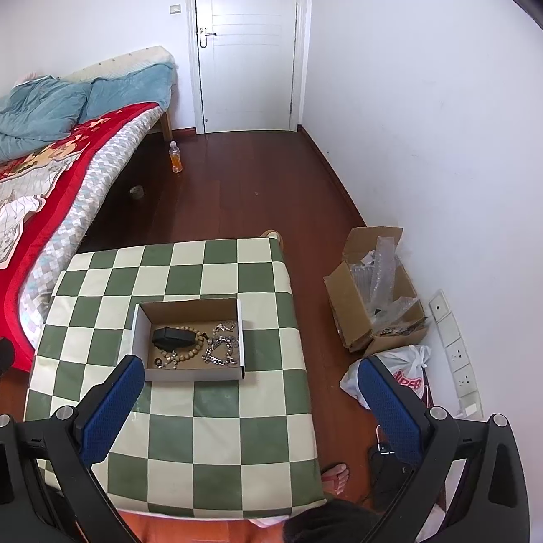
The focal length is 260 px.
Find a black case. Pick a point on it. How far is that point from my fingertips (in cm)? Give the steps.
Where the fingertips would meet: pixel (252, 354), depth ≈ 12.9 cm
Black case: pixel (173, 336), depth ≈ 41.4 cm
Ahead = object depth − fingertip depth = 41.4 − 12.9 = 28.5 cm
Right of the fingertips ≈ -13.1 cm
Down from the fingertips ≈ 5.2 cm
Straight-line distance = √(ahead² + right² + down²) = √(28.5² + (-13.1)² + 5.2²) = 31.8 cm
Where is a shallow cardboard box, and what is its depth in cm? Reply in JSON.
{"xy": [139, 329], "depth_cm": 41.2}
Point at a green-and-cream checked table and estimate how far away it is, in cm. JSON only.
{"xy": [210, 425], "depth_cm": 37.0}
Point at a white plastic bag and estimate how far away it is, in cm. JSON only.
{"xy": [407, 371], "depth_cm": 60.9}
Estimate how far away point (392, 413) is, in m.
0.074
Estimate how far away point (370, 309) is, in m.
0.921
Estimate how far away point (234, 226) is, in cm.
131.2
